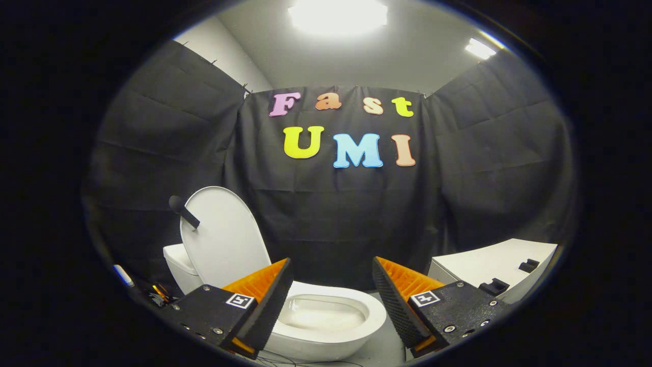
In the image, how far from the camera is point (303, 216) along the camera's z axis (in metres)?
1.118

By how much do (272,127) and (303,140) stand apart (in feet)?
0.964

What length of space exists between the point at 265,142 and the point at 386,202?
1.016m

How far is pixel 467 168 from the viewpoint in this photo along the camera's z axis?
34.40 inches

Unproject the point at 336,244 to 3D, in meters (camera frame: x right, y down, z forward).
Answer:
(0.021, 0.435, 1.110)

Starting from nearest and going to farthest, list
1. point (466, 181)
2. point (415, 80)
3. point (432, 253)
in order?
1. point (466, 181)
2. point (432, 253)
3. point (415, 80)

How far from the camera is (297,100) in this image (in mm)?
1210

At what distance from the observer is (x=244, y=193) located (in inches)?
43.16

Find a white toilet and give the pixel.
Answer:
[326,326]

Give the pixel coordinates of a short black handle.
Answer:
(183, 211)

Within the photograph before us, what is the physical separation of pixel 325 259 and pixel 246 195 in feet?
2.533

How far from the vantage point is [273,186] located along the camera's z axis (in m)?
1.120

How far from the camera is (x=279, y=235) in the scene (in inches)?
43.20

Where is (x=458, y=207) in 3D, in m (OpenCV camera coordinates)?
(0.857, 0.134, 0.906)

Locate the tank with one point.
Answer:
(178, 265)

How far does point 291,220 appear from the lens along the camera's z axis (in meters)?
1.112

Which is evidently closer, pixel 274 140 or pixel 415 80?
pixel 274 140

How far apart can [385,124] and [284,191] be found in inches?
38.75

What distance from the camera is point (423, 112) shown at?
1.186 m
